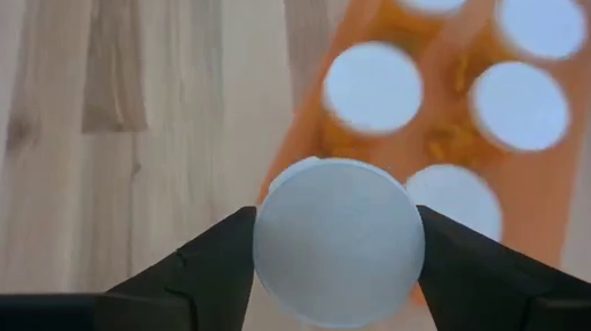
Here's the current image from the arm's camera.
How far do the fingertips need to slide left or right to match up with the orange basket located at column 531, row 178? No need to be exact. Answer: right by 0.14 m
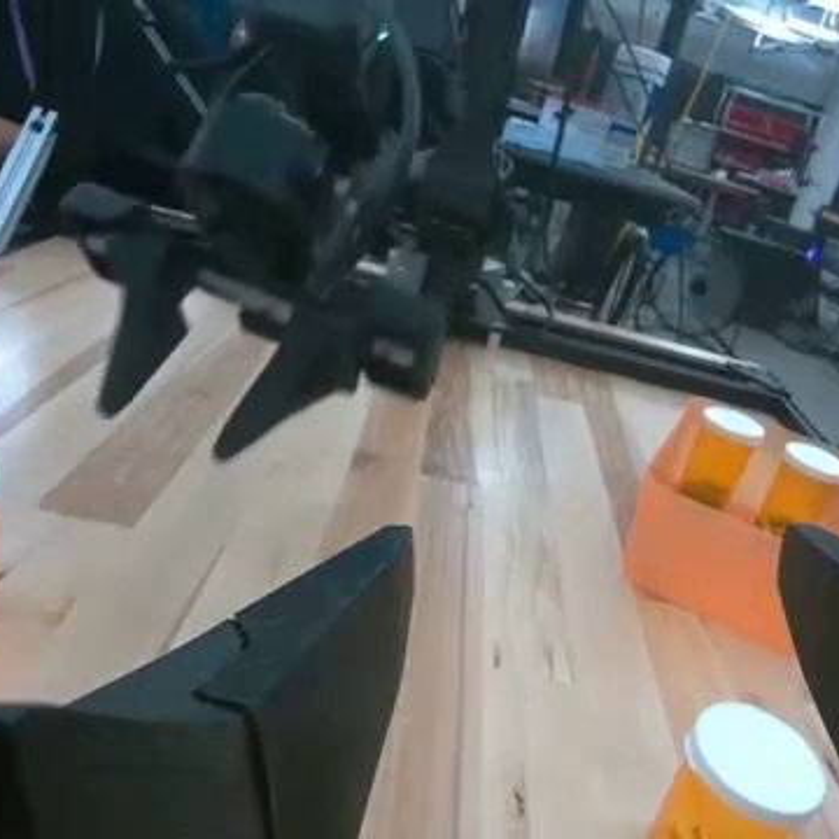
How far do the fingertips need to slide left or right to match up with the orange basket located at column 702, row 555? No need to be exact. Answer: right by 0.09 m
